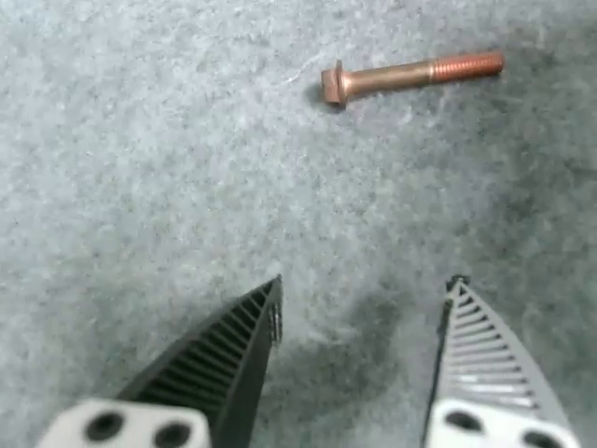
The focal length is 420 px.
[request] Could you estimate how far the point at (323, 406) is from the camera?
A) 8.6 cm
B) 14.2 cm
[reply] B
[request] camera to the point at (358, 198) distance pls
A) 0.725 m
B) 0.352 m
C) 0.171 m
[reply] C
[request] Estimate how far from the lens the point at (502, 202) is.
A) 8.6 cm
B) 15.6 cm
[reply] B
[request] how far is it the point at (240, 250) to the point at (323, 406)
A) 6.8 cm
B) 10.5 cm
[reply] A
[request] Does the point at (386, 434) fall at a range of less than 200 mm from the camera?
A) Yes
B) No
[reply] A
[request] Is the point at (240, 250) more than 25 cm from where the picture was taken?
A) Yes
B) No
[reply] B
